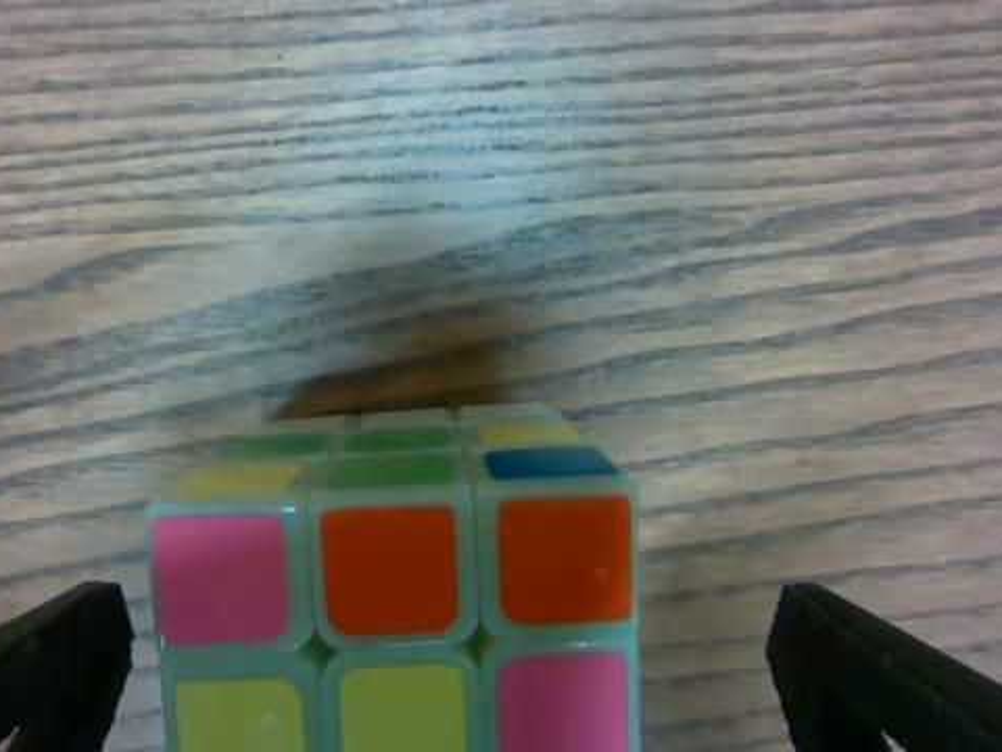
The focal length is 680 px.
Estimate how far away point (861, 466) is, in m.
0.131
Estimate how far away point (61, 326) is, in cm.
12.8
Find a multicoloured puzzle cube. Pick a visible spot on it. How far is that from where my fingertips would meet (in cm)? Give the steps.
Where the fingertips would meet: pixel (437, 622), depth ≈ 9.5 cm
Multicoloured puzzle cube: pixel (395, 562), depth ≈ 7.5 cm
Forward = object depth − fingertip depth = 7.5 − 9.5 = -2.0 cm
Right of the fingertips ≈ -0.5 cm
Down from the fingertips ≈ -1.4 cm
Distance = √(forward² + right² + down²) = √((-2.0)² + (-0.5)² + (-1.4)²) = 2.5 cm
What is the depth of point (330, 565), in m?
0.075
